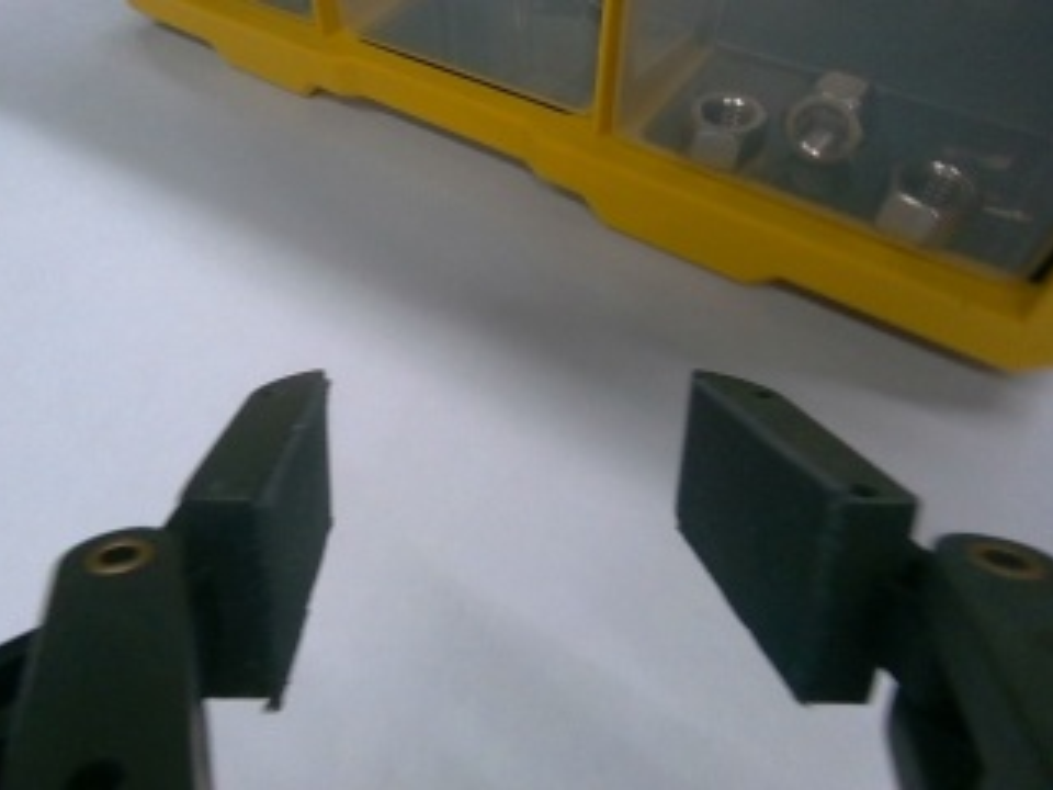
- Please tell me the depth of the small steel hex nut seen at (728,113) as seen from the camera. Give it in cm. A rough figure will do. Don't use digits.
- Nineteen centimetres.
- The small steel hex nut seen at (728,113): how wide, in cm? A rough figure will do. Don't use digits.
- Two centimetres.
